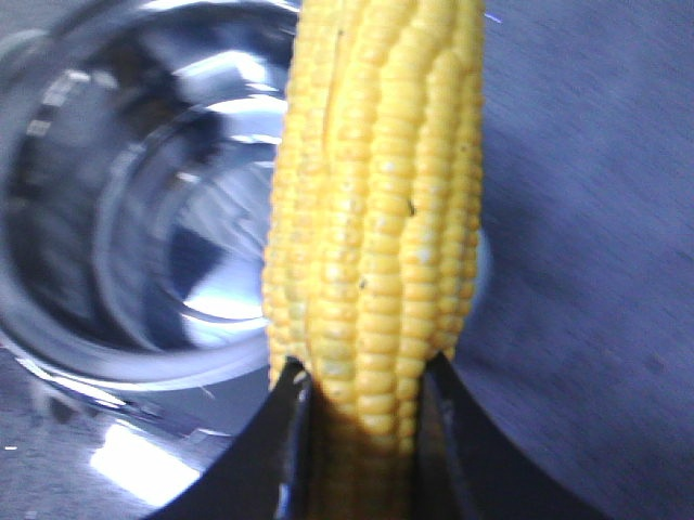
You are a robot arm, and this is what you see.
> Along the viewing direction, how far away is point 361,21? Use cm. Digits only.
10.1
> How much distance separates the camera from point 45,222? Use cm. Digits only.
30.1
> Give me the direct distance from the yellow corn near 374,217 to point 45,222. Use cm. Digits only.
27.1
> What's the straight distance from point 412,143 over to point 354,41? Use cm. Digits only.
2.3
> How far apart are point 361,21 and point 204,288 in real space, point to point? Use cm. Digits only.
27.9
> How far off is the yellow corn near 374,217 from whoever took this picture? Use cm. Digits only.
9.6
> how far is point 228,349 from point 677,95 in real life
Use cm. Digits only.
36.9
